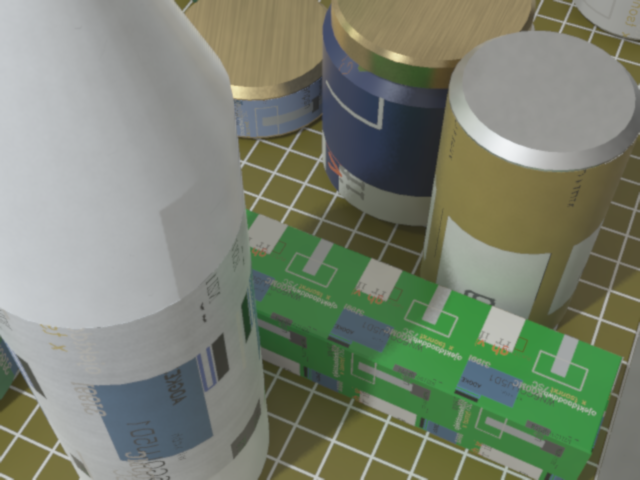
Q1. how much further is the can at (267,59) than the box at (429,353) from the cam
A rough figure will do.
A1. 10 cm

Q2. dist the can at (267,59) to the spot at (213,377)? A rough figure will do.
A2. 22 cm

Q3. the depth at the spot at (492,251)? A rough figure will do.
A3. 34 cm

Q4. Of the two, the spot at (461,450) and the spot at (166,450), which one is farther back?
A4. the spot at (461,450)

